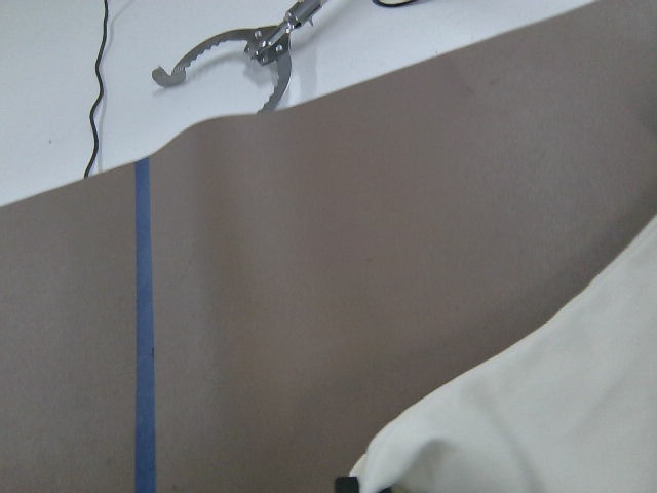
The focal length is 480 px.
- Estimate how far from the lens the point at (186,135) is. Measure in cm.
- 30.5cm
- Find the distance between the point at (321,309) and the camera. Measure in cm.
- 23.2cm
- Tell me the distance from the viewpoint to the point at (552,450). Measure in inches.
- 7.1in
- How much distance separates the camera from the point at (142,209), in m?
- 0.288m
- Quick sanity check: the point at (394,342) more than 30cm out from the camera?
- no
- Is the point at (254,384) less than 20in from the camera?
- yes
